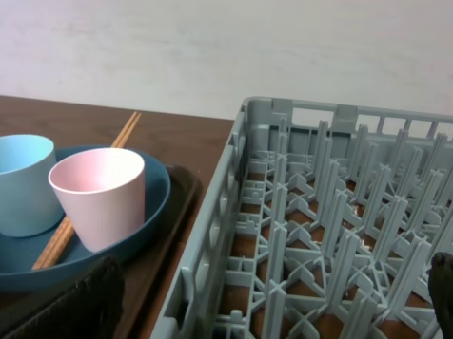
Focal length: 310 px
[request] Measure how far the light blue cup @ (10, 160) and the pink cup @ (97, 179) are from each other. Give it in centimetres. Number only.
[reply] 9.4
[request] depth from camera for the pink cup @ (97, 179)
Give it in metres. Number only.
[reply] 0.306
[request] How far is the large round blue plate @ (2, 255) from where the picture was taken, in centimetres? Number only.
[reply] 28.5
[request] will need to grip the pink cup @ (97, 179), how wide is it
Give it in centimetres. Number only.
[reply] 7.2
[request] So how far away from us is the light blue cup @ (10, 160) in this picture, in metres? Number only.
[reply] 0.311
